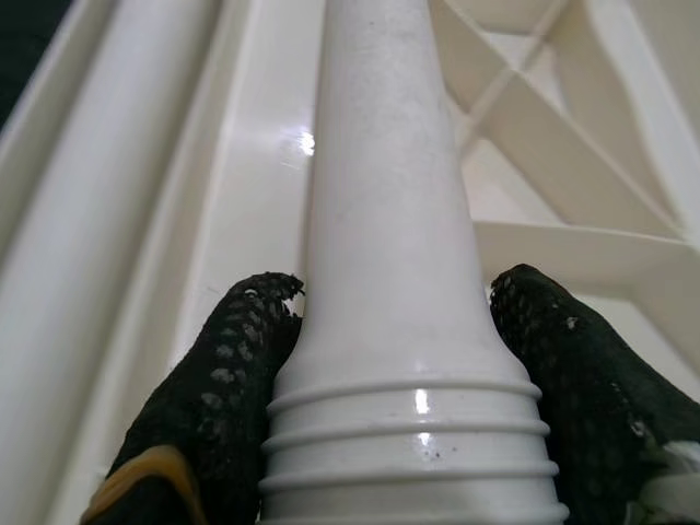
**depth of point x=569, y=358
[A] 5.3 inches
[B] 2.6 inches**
[B] 2.6 inches

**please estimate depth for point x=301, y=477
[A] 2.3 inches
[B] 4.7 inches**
[A] 2.3 inches

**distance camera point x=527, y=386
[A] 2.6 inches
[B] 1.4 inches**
[A] 2.6 inches

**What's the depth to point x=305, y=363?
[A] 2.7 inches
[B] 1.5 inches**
[A] 2.7 inches

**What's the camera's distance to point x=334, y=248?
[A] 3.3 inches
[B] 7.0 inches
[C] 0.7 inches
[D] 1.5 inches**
[A] 3.3 inches

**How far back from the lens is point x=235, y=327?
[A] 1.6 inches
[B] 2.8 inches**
[B] 2.8 inches

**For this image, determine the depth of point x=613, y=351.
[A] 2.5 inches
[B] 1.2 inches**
[A] 2.5 inches

